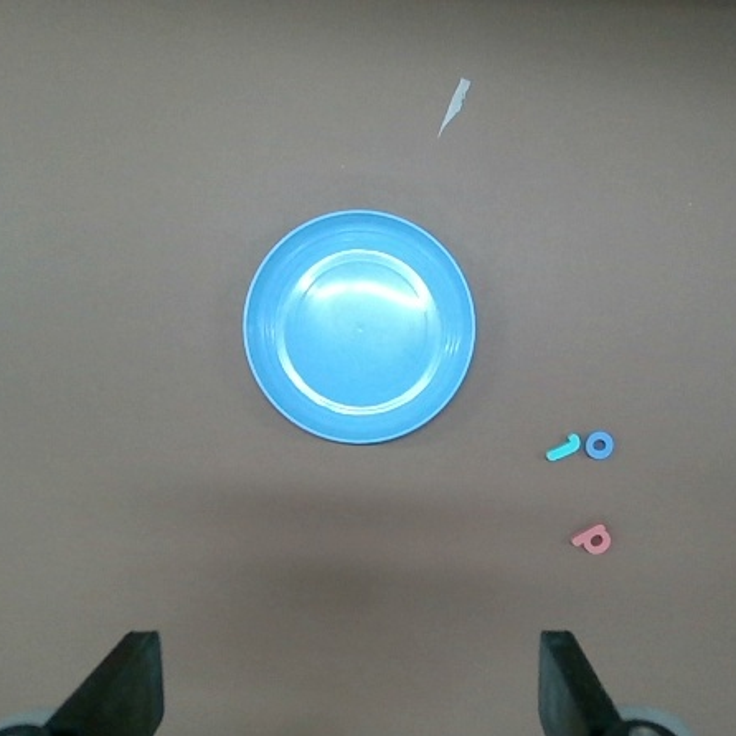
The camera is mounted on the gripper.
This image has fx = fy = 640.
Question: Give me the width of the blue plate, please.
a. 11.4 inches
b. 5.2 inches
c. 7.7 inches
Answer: c

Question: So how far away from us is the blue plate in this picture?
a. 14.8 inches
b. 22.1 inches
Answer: b

